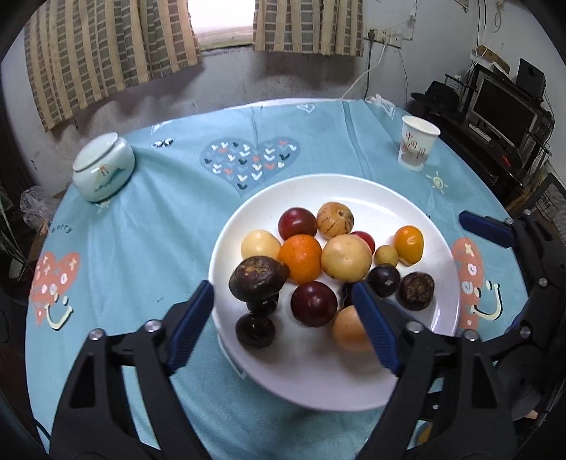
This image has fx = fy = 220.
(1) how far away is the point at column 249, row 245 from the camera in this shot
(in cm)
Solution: I'd say 19.8 centimeters.
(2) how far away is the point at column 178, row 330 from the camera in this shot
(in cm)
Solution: I'd say 6.9 centimeters.
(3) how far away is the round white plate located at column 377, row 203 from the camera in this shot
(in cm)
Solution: I'd say 25.6 centimeters.
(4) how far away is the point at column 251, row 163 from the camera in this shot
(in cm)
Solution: I'd say 33.2 centimeters.
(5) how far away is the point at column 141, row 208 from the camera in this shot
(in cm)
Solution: I'd say 27.6 centimeters.
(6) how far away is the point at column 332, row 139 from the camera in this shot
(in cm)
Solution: I'd say 37.4 centimeters.
